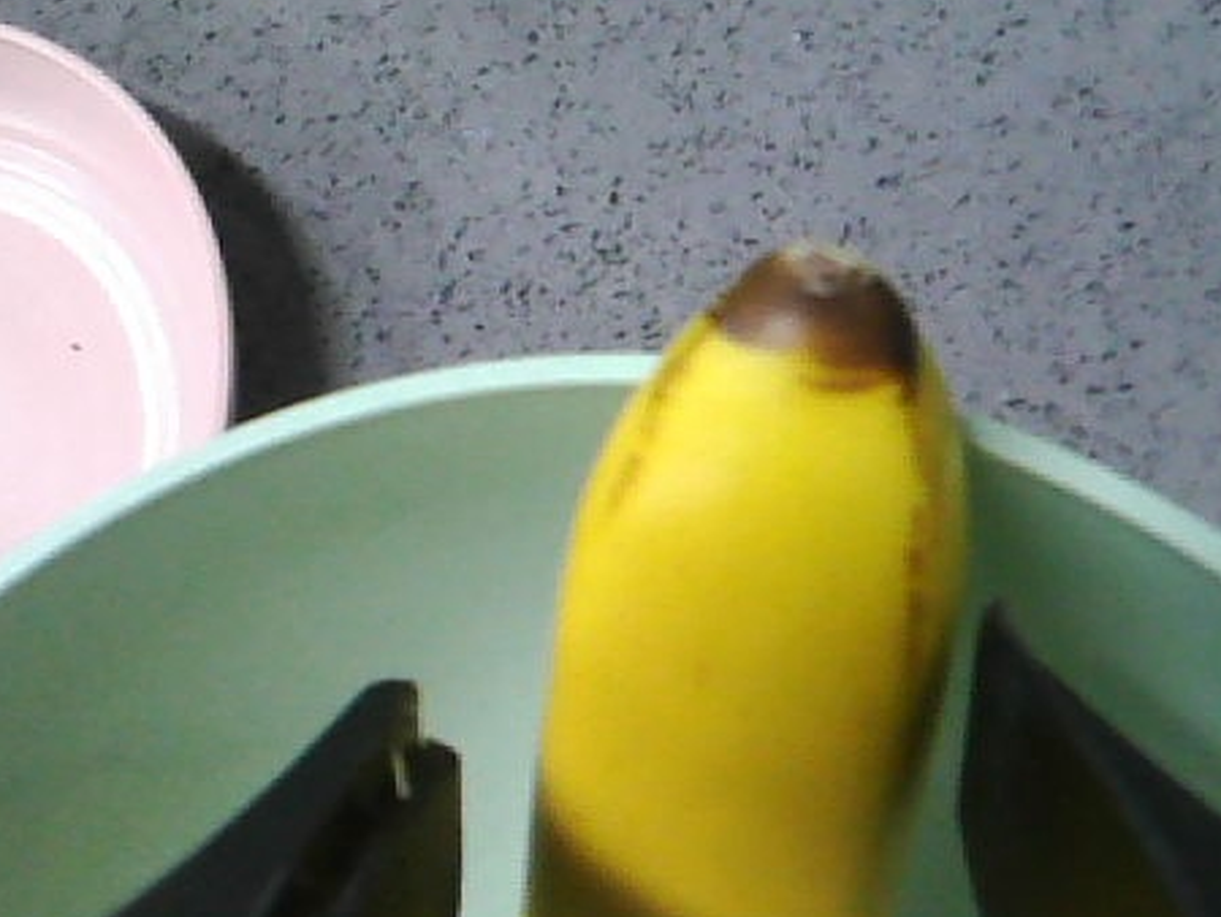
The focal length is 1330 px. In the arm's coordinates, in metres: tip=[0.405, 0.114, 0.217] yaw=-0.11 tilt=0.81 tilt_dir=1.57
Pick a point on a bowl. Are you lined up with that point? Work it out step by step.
Bowl: pixel (52, 739)
Where the gripper would land, going straight down: (709, 769)
Gap right in the image ≈ -0.080 m
Gap up in the image ≈ 0.012 m
Image right, in the arm's axes = (cos(yaw), sin(yaw)) = (cos(-0.11), sin(-0.11)) = (0.994, -0.110)
Image up, in the arm's axes = (-sin(yaw), cos(yaw)) = (0.110, 0.994)
Move = gap right * image right + gap up * image up = -0.080 * (0.994, -0.110) + 0.012 * (0.110, 0.994) = (-0.078, 0.021) m
New position = tip + move = (0.405, 0.114) + (-0.078, 0.021) = (0.327, 0.135) m
Length of the move = sqrt((-0.078)^2 + 0.021^2) = 0.081 m
Lined up (within 0.02 m)? 0.081 >= 0.02, so no
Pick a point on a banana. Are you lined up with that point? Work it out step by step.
Banana: pixel (758, 609)
Where the gripper would land, going straight down: (709, 769)
Gap right in the image ≈ 0.006 m
Gap up in the image ≈ 0.010 m
Image right, in the arm's axes = (cos(yaw), sin(yaw)) = (cos(-0.11), sin(-0.11)) = (0.994, -0.110)
Image up, in the arm's axes = (-sin(yaw), cos(yaw)) = (0.110, 0.994)
Move = gap right * image right + gap up * image up = 0.006 * (0.994, -0.110) + 0.010 * (0.110, 0.994) = (0.007, 0.009) m
New position = tip + move = (0.405, 0.114) + (0.007, 0.009) = (0.412, 0.123) m
Length of the move = sqrt(0.007^2 + 0.009^2) = 0.011 m
Lined up (within 0.02 m)? 0.011 < 0.02, so yes
